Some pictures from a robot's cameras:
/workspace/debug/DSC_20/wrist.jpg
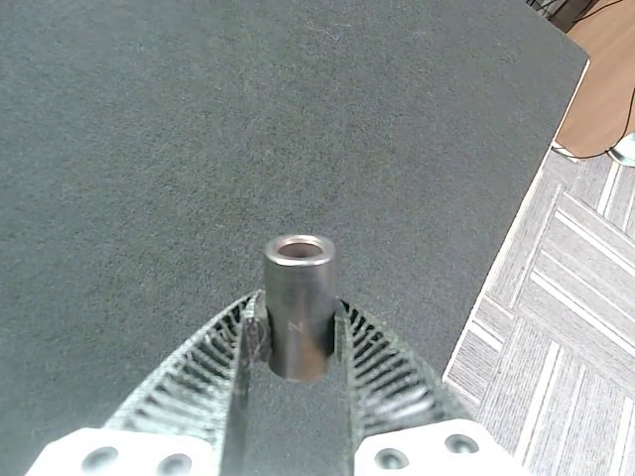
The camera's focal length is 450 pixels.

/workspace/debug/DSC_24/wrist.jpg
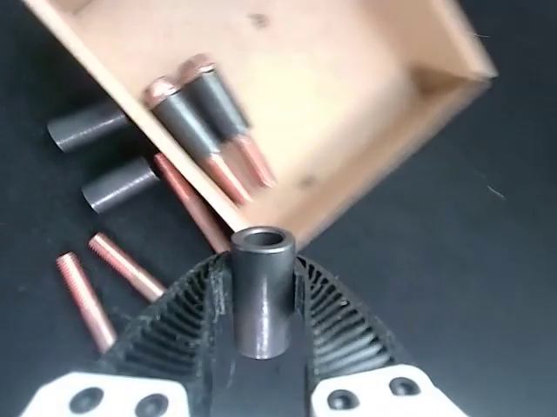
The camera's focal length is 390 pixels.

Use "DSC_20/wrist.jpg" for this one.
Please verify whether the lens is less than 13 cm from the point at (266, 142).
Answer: No.
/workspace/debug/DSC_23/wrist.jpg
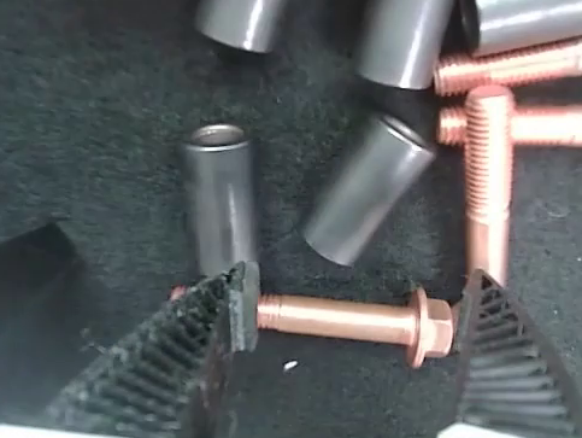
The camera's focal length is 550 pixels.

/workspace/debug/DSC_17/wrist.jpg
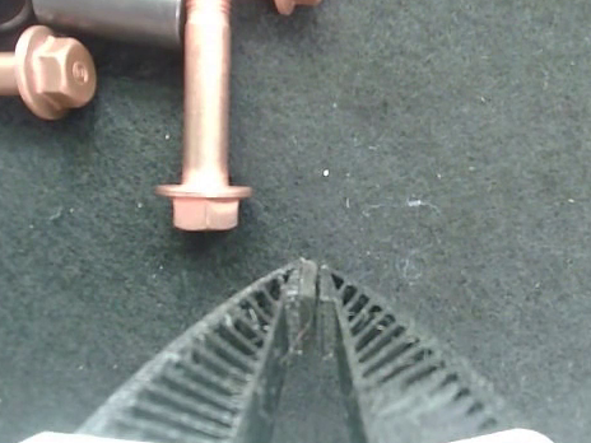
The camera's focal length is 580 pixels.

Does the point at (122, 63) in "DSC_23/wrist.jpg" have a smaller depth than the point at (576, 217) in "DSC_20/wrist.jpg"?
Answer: Yes.
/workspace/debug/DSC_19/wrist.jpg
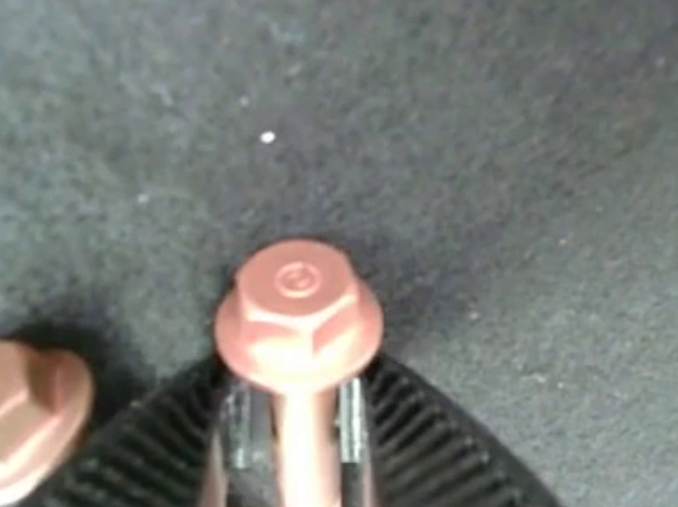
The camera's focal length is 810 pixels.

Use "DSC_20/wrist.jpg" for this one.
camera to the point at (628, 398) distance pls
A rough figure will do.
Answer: Roughly 99 cm.
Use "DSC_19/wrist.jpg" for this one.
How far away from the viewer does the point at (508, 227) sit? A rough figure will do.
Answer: Roughly 13 cm.
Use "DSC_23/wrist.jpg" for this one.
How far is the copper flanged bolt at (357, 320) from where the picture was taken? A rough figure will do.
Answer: Roughly 16 cm.
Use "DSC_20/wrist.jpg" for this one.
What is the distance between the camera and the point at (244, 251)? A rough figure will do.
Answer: Roughly 22 cm.
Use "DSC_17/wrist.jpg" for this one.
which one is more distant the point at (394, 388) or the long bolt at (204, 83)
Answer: The long bolt at (204, 83).
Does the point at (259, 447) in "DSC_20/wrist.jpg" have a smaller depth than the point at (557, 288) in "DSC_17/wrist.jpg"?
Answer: No.
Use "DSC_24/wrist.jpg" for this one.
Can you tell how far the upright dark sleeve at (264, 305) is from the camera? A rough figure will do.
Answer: Roughly 12 cm.
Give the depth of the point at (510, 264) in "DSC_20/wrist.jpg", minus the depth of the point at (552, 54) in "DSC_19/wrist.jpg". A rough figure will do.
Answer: 90 cm.
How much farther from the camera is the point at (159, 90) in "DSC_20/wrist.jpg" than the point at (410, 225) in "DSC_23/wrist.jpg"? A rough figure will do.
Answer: 8 cm.
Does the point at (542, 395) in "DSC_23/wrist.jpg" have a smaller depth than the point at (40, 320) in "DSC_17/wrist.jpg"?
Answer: Yes.
